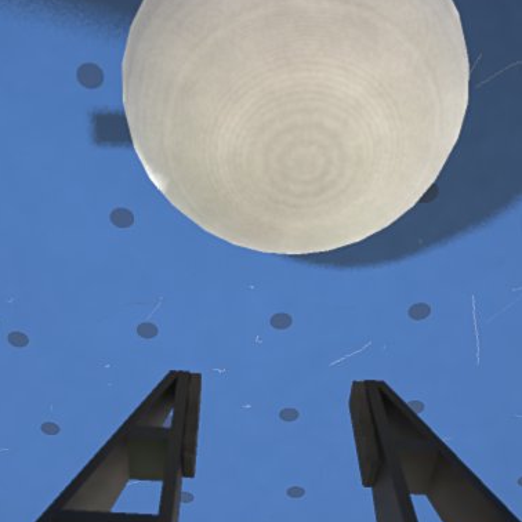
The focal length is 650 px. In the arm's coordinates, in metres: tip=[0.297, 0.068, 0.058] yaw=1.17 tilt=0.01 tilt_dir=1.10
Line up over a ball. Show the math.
Ball: at (296, 78)
Spot straight below the gripper: (263, 194)
Offset right in the picture ≈ -0.001 m
Offset up in the picture ≈ 0.057 m
Picture right, in the arm's axes = (cos(yaw), sin(yaw)) = (cos(1.17), sin(1.17)) = (0.390, 0.921)
Picture up, in the arm's axes = (-sin(yaw), cos(yaw)) = (-0.921, 0.390)
Move = offset right × picture right + offset up × picture up = -0.001 × (0.390, 0.921) + 0.057 × (-0.921, 0.390) = (-0.053, 0.021) m
Goal = tip + move = (0.297, 0.068) + (-0.053, 0.021) = (0.244, 0.089) m
Length of the move = √((-0.053)² + 0.021²) = 0.057 m
Already lined up (within 0.02 m)? 0.057 ≥ 0.02, so no
